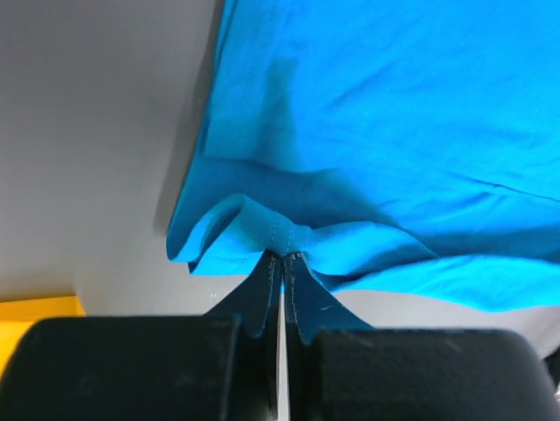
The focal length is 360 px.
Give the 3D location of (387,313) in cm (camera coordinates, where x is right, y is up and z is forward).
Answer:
(9.5, -9.1, 31.5)

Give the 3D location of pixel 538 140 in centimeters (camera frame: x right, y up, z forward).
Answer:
(16.2, 4.4, 22.1)

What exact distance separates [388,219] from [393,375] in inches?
8.15

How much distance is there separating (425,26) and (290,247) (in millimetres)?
116

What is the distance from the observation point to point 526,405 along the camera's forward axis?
0.029m

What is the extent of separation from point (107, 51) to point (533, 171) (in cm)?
26.0

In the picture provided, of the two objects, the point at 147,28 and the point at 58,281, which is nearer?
the point at 147,28

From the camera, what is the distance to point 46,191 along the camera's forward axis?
154mm

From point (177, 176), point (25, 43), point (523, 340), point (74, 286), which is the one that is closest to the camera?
point (523, 340)

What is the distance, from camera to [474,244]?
10.62 inches

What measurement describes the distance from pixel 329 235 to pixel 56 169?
5.45 inches

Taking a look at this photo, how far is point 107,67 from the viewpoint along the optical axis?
13.2 centimetres

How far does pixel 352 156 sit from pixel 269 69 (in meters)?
0.068

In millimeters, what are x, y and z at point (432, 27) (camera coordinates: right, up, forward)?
(69, 83, 160)

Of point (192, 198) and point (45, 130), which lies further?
point (192, 198)

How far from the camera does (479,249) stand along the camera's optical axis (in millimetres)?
273

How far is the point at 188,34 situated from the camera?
13.3 cm

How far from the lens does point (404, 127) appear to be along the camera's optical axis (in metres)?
0.189

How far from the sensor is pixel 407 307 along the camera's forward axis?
1.047 feet

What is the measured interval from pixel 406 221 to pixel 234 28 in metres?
0.162

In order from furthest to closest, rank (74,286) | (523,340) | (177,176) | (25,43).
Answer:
(74,286) → (177,176) → (25,43) → (523,340)

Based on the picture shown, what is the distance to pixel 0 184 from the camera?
0.146 metres

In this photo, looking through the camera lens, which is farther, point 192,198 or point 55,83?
point 192,198
